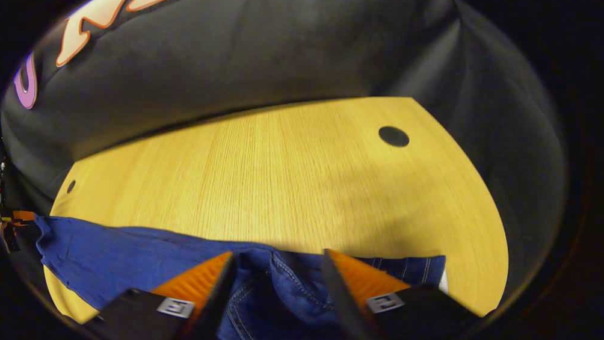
Looking through the camera, the point at 167,176 is about 10.2in away.
Looking through the camera, the point at 372,287 is about 3.4in away.
The camera is separated from the point at 166,270 by 5.8in.
A straight line from the point at 381,179 to the point at 252,207 would be 6.9in long.
